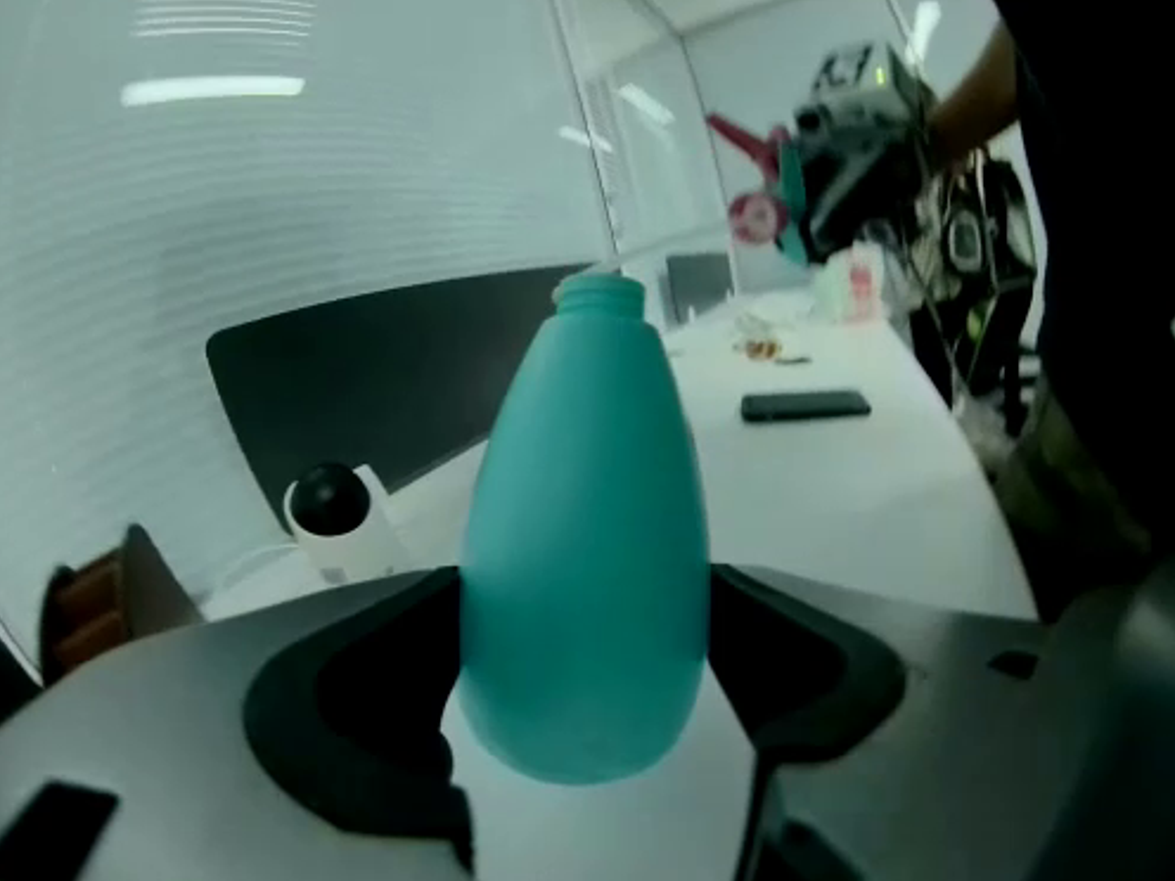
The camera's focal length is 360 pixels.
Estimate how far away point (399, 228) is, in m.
0.47
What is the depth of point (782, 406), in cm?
38.9
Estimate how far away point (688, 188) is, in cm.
123.1
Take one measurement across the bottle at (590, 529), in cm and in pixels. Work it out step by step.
Physical size ~ 5.7 cm
Opposite edges: (467, 529), (707, 529)
Size in the image = 707 - 467 = 240 px
